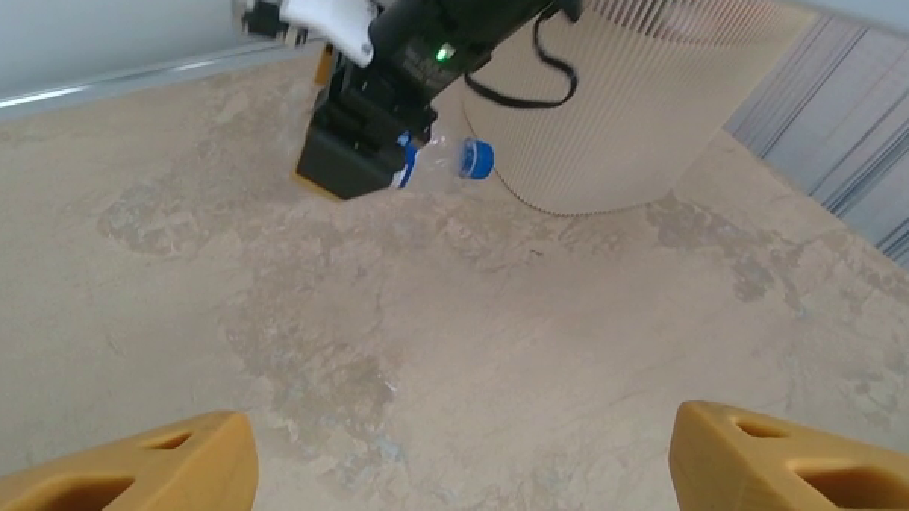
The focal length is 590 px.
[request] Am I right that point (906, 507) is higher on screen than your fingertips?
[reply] no
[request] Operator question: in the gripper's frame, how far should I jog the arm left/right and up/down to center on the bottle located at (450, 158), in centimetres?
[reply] 0.6cm to the left; 10.0cm down
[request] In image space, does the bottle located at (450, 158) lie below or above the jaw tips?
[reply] above
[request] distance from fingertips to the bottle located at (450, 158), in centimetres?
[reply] 40.5cm
